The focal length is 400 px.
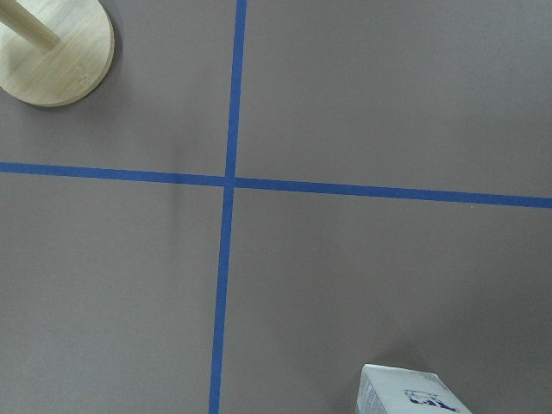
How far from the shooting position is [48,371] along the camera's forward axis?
1.308 ft

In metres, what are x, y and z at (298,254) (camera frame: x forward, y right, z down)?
(0.399, 0.022, 0.045)

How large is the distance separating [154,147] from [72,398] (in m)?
0.264

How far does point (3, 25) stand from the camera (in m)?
0.390

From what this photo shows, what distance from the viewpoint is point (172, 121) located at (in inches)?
15.84

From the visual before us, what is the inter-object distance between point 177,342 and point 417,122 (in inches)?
12.79

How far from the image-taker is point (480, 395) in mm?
395

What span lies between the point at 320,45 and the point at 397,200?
17.3 cm

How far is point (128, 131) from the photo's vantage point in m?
0.403

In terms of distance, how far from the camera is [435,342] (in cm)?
39.6

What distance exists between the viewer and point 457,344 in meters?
0.396

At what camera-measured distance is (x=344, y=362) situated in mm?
396

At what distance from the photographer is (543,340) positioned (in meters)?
0.395

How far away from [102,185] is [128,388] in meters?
0.204

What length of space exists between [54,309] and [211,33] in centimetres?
31.8

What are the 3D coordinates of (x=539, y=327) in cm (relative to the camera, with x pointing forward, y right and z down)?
(39.5, 26.0, 11.7)

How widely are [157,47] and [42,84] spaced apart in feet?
0.385

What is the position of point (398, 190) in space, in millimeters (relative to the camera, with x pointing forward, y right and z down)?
(399, 122, -19)
